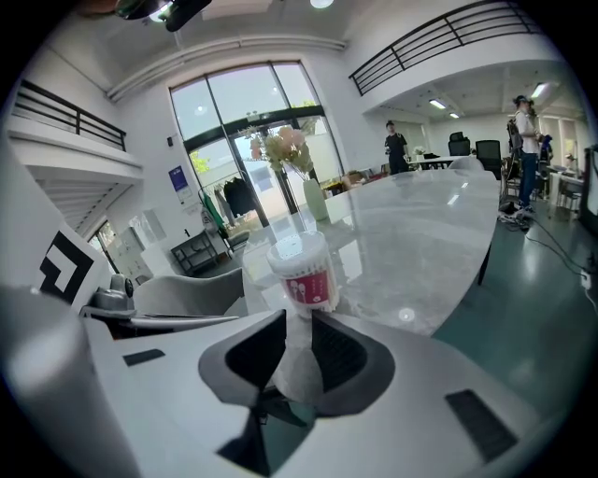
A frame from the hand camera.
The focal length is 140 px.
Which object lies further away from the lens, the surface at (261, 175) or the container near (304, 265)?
The surface at (261, 175).
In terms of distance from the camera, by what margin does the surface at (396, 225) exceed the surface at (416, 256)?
Approx. 9 cm.
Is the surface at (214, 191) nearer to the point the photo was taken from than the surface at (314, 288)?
No.
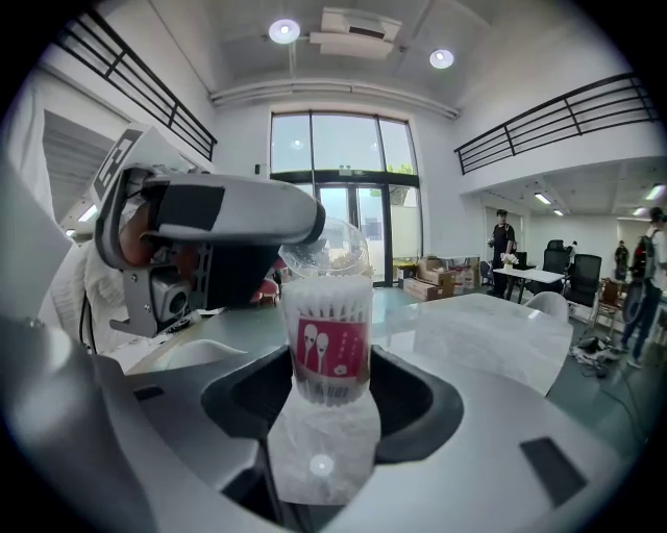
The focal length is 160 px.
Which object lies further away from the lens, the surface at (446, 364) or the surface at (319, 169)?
The surface at (319, 169).
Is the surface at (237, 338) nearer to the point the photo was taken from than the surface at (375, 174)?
Yes.
